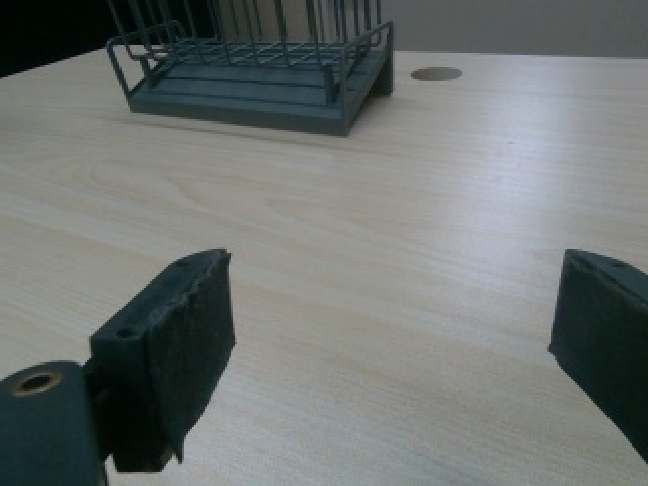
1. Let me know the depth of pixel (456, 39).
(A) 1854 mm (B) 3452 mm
(A) 1854 mm
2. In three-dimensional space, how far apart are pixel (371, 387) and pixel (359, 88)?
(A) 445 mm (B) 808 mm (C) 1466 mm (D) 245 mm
(D) 245 mm
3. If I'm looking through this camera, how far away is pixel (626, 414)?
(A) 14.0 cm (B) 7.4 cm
(B) 7.4 cm
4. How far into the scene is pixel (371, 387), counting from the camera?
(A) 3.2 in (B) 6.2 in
(B) 6.2 in
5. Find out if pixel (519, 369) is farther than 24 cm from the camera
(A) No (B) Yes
(A) No
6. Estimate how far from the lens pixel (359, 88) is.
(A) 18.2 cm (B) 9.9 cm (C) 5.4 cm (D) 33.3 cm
(D) 33.3 cm
